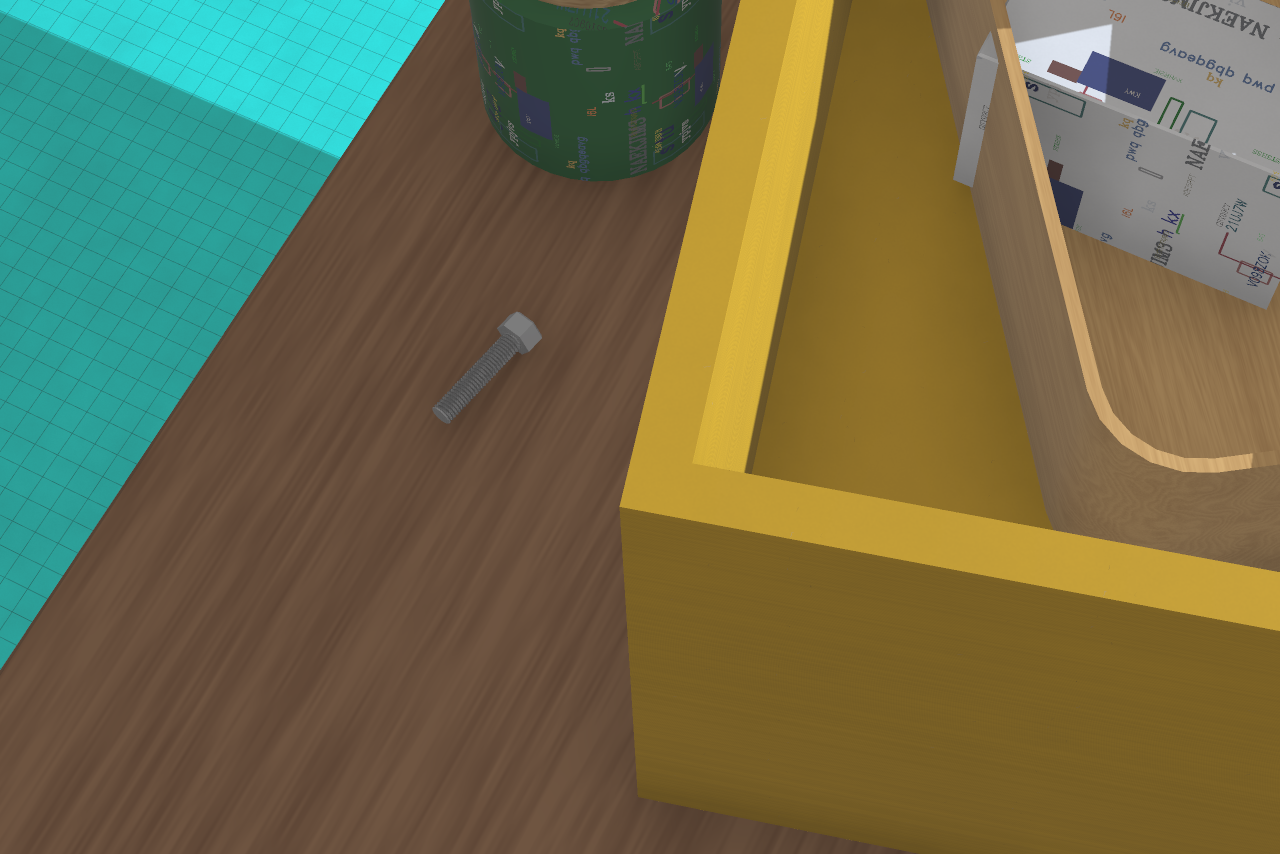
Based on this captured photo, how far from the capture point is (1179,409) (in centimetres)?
76.7

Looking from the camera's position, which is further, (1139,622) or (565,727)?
(565,727)

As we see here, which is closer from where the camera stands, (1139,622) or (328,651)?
(1139,622)

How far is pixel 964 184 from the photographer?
811 millimetres

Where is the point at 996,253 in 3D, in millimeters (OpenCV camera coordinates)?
(121, -59, 779)

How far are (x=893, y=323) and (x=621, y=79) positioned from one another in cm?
12.5

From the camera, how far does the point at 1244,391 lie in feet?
2.523

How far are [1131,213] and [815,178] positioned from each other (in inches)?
4.40

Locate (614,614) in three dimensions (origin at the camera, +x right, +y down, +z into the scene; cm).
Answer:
(-0.8, 6.1, 74.4)

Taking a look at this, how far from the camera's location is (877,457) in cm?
76.4

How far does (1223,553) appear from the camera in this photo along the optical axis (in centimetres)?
72.3

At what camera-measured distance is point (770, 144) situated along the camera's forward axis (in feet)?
1.909

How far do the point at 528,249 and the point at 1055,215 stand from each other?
0.195m

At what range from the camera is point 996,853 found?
690 millimetres

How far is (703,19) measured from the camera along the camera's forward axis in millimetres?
759

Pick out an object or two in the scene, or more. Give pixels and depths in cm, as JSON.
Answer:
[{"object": "bolt", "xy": [489, 364], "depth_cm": 77.5}]

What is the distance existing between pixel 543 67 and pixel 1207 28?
215 millimetres

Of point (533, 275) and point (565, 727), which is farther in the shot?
point (533, 275)
